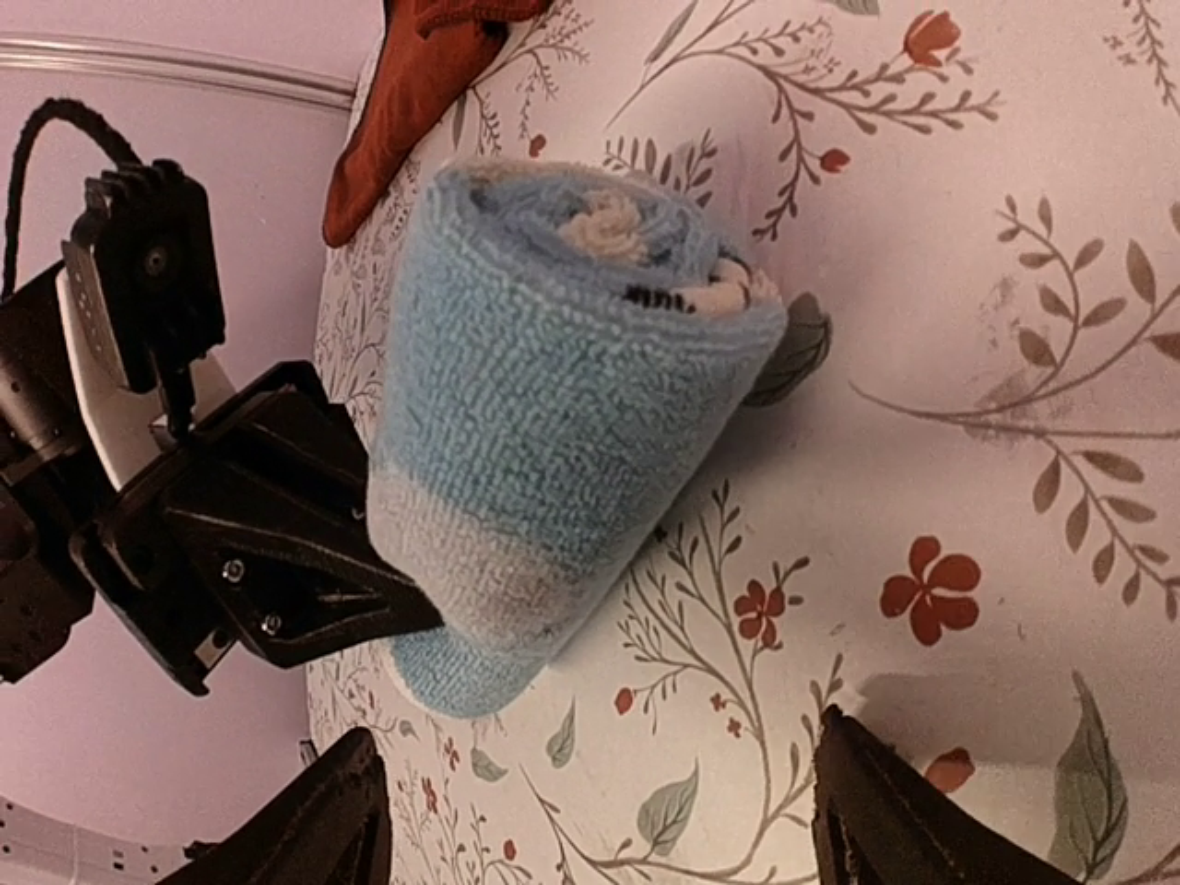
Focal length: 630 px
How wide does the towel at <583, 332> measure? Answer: Around 2.1 in across.
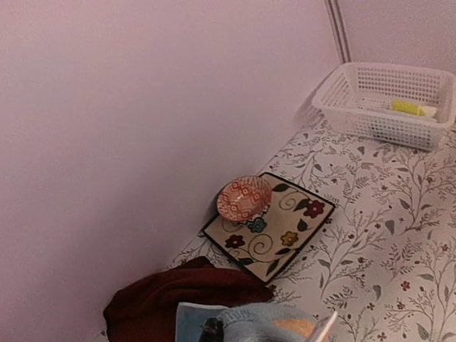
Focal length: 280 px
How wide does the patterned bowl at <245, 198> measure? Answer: Around 4.7 in across.
